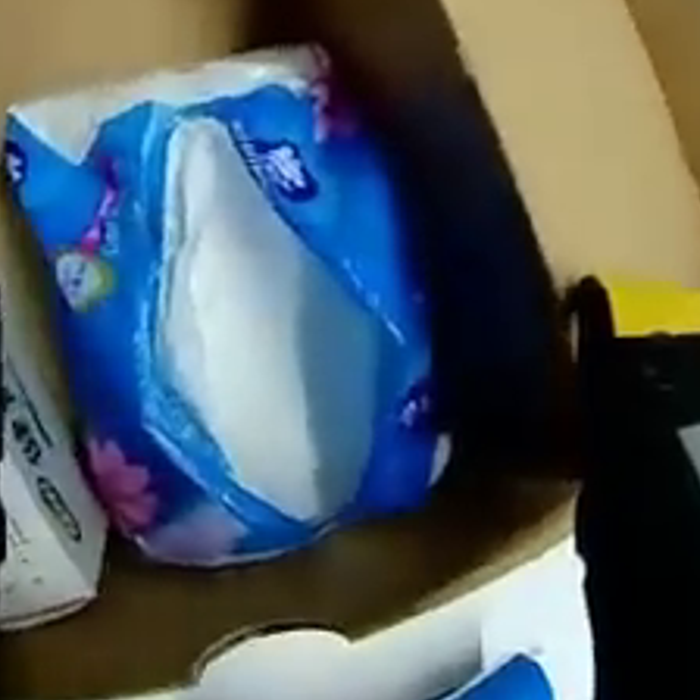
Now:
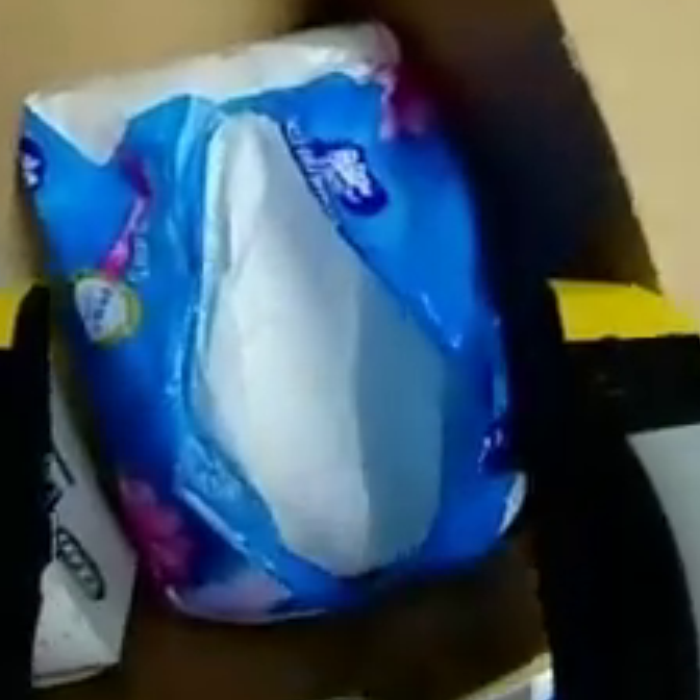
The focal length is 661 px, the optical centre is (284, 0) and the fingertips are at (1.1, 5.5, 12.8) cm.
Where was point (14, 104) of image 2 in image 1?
out of view
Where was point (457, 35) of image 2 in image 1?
[380, 50]
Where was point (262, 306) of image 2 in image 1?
[215, 280]
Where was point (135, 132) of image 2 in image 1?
[106, 135]
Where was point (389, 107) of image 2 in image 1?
[321, 115]
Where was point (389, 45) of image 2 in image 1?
[321, 61]
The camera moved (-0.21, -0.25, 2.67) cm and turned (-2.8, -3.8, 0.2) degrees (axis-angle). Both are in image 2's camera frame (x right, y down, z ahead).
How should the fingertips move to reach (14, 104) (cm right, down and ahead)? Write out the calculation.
Match in image 1: out of view, so can't triangulate
Depth by eye ≈ 17.4 cm
Right of the camera ≈ -7.6 cm
Down from the camera ≈ 3.0 cm
From the fingertips = (right, down, depth) − fingertips = (-7.6, 3.0, 17.4) − (1.1, 5.5, 12.8) = (-8.7, -2.5, 4.6) cm
Between the fingers? no
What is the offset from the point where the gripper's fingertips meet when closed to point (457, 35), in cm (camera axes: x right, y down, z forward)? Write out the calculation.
Match in image 1: (380, 50)
Lens distortion: too large to triangulate
Depth by eye ≈ 14.0 cm
Right of the camera = (x − centre x) × depth / focal length = (457 − 284) × 14.0 / 661 = 3.7 cm
Down from the camera = (y − centre y) × depth / focal length = (35 − 0) × 14.0 / 661 = 0.7 cm
From the fingertips = (right, down, depth) − fingertips = (3.7, 0.7, 14.0) − (1.1, 5.5, 12.8) = (2.6, -4.8, 1.2) cm
Between the fingers? no
